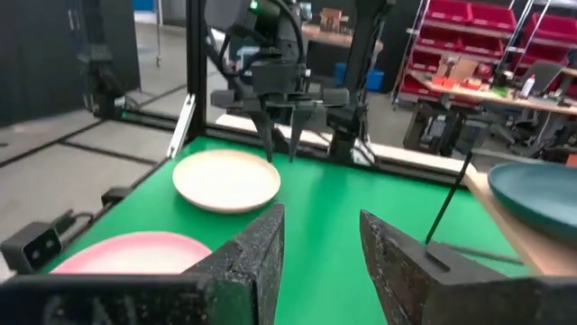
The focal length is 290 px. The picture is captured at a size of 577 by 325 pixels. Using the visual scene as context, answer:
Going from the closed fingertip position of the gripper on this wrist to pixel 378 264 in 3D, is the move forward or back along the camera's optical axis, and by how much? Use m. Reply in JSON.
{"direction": "back", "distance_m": 0.022}

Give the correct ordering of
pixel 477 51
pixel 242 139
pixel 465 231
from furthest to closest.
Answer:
pixel 477 51 → pixel 242 139 → pixel 465 231

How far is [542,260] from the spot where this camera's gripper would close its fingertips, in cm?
27.8

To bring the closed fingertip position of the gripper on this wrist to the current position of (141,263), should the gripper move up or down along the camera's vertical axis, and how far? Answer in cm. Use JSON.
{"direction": "down", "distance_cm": 10.1}

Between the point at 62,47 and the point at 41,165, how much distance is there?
1064 mm

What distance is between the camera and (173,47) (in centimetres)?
456.1

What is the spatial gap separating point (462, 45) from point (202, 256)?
12.997ft

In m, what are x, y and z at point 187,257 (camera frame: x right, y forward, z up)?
(-0.126, 0.359, -0.116)

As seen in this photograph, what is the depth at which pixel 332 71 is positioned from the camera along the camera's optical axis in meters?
3.114

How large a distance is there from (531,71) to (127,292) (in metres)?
3.919

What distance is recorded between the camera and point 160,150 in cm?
222.0

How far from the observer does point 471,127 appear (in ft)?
8.218

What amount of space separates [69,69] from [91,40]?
2338mm

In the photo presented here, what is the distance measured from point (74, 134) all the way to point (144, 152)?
591mm

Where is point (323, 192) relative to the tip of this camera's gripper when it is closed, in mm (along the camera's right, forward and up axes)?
(54, 454, -37)

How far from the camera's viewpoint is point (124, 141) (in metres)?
2.260

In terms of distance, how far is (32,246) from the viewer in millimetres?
317

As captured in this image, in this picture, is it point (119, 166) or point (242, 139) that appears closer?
point (242, 139)

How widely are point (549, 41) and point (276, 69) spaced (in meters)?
4.365

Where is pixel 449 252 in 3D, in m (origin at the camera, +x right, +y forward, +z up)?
(0.038, 0.068, -0.021)

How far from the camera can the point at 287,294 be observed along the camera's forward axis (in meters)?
0.358

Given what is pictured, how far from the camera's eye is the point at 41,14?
2112mm

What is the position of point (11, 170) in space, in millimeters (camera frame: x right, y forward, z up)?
(-1704, 1771, -40)

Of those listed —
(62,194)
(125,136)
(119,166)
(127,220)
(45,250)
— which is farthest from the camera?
(125,136)

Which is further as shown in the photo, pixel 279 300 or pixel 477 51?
pixel 477 51

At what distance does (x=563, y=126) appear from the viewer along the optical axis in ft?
8.433

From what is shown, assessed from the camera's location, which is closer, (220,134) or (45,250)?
(45,250)
